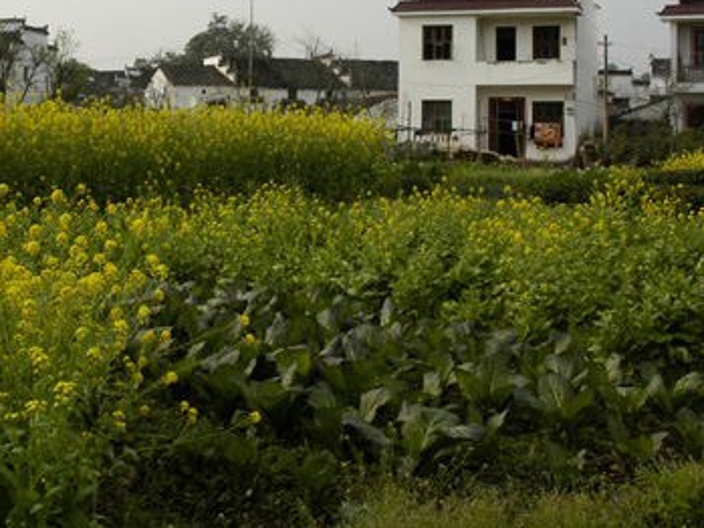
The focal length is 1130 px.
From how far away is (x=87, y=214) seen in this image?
827 centimetres

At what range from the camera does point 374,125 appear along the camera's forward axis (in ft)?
52.5

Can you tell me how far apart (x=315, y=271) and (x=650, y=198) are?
26.5ft

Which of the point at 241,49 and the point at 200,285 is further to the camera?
the point at 241,49

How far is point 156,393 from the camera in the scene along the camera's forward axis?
16.1 feet

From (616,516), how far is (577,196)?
11.8m

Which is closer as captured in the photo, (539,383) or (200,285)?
(539,383)

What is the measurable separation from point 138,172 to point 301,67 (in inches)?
1746

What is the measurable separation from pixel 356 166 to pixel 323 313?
8.95 metres

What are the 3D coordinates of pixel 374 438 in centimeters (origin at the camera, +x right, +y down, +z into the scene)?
(8, 69, 451)

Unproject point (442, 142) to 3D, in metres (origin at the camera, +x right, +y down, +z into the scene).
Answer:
(2.66, -3.60, 33.32)

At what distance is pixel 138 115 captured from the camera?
12.7 m

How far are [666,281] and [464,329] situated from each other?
1.68m

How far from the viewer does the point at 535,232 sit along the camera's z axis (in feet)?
27.3

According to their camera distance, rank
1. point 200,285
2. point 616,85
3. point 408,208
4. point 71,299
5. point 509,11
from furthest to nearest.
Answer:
point 616,85 → point 509,11 → point 408,208 → point 200,285 → point 71,299

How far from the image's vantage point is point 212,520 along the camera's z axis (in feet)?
13.6

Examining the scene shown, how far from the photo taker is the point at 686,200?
1462 cm

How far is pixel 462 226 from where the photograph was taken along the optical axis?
8855 millimetres

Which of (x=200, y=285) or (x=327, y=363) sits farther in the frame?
(x=200, y=285)

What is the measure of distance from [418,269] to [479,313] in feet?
2.18

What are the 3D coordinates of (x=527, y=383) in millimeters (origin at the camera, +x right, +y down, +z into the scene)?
(773, 528, 5100)

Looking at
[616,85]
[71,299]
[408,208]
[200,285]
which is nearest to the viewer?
[71,299]

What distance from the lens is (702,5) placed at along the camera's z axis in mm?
36663
